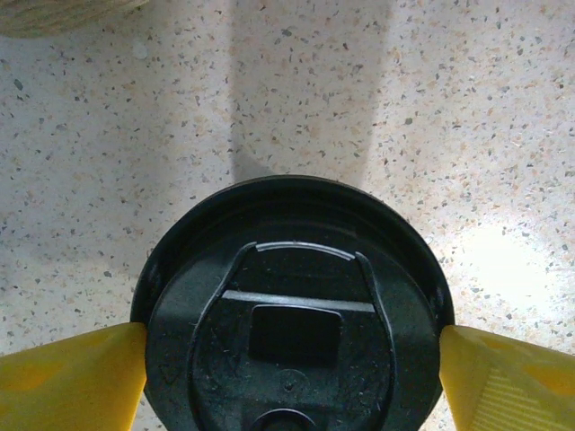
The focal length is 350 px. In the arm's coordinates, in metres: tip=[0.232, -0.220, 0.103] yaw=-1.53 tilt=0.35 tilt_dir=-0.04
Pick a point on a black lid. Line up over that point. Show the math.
Black lid: at (292, 301)
Where the gripper would land: (292, 343)
Error right in the image ≈ 0.000 m
Error up in the image ≈ 0.015 m
Image right, in the arm's axes = (cos(yaw), sin(yaw)) = (cos(-1.53), sin(-1.53)) = (0.041, -0.999)
Image up, in the arm's axes = (-sin(yaw), cos(yaw)) = (0.999, 0.041)
Move = error right × image right + error up × image up = 0.000 × (0.041, -0.999) + 0.015 × (0.999, 0.041) = (0.015, 0.001) m
New position = tip + move = (0.232, -0.220) + (0.015, 0.001) = (0.247, -0.219) m
Length of the move = √(0.015² + 0.001²) = 0.015 m
Lined up before moving (within 0.02 m)? 0.015 < 0.02, so yes
